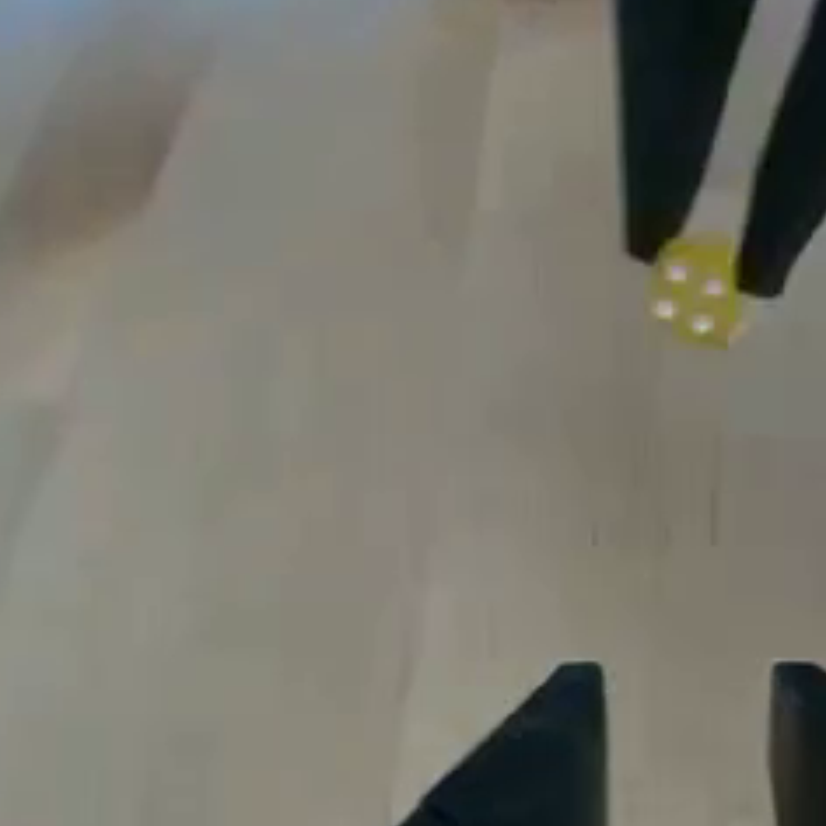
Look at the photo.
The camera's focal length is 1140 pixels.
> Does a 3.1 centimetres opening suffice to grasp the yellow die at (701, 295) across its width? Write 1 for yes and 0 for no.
1
